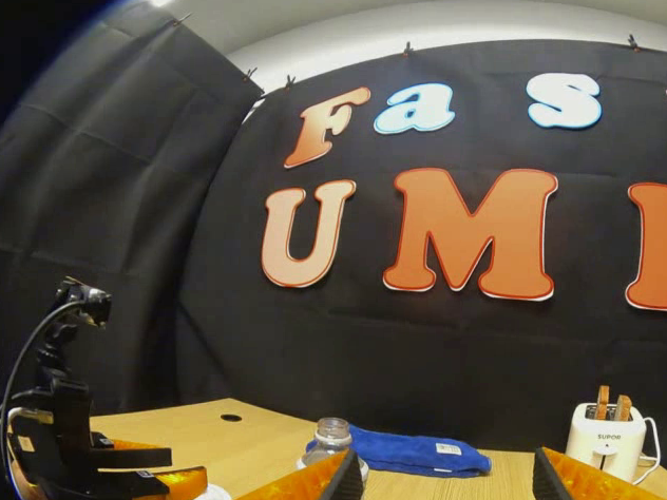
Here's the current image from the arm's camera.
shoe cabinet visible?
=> no
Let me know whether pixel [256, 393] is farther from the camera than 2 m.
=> no
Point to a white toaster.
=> [607, 438]
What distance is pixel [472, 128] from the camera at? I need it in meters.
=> 0.756 m
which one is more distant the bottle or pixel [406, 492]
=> pixel [406, 492]
